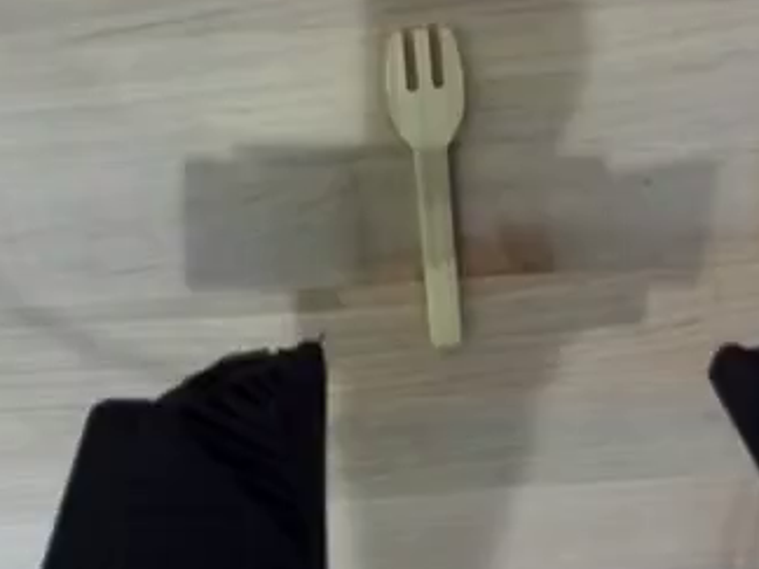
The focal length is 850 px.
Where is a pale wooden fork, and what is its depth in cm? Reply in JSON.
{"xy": [425, 71], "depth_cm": 28.2}
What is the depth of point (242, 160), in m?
0.29
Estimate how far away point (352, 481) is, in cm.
33.6
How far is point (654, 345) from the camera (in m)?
0.32
